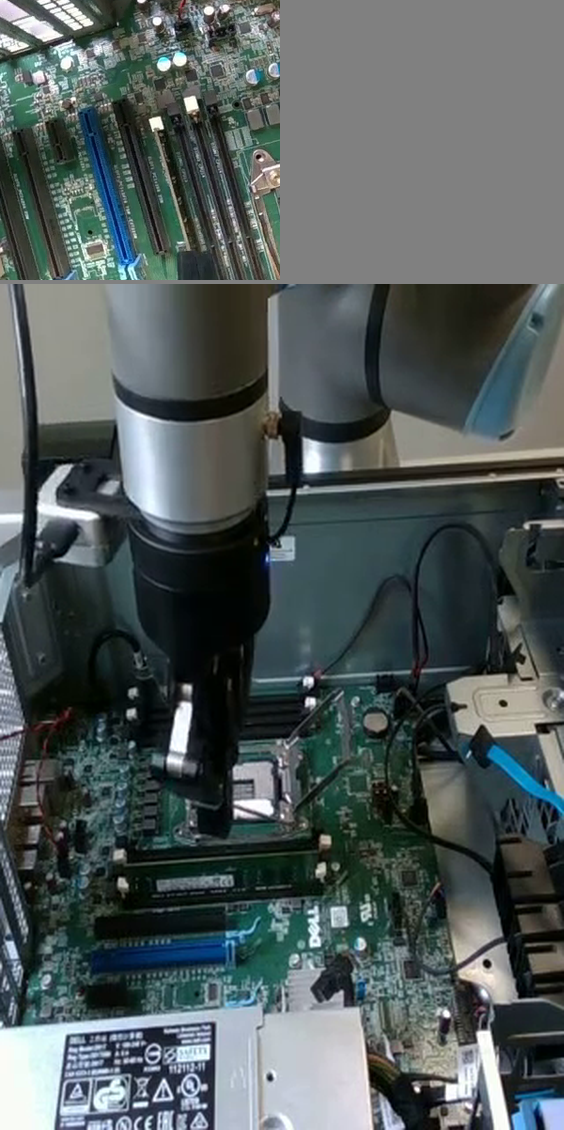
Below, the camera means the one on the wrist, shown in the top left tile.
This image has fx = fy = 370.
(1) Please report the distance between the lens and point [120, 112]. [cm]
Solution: 20.9 cm
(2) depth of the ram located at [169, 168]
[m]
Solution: 0.208 m
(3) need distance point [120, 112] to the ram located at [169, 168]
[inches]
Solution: 1.6 in
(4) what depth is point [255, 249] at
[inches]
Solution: 8.2 in
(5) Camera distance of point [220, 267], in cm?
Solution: 20.9 cm
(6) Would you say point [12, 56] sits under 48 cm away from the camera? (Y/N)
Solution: Y
